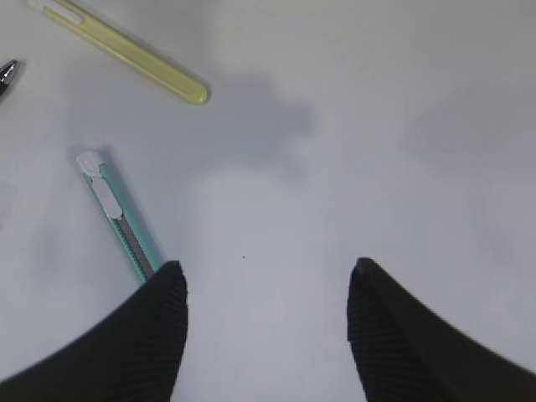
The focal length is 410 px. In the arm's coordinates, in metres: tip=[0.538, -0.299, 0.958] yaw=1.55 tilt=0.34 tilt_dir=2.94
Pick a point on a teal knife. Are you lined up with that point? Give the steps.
Teal knife: pixel (117, 221)
Going straight down, the gripper lands at: (244, 199)
Gap right in the image ≈ -0.084 m
Gap up in the image ≈ -0.012 m
Image right, in the arm's axes = (cos(yaw), sin(yaw)) = (cos(1.55), sin(1.55)) = (0.021, 1.000)
Image up, in the arm's axes = (-sin(yaw), cos(yaw)) = (-1.000, 0.021)
Move = gap right × image right + gap up × image up = -0.084 × (0.021, 1.000) + (-0.012) × (-1.000, 0.021) = (0.010, -0.084) m
Goal = tip + move = (0.538, -0.299) + (0.010, -0.084) = (0.548, -0.383) m
Length of the move = √(0.010² + (-0.084)²) = 0.085 m
Lined up (within 0.02 m)? 0.085 ≥ 0.02, so no
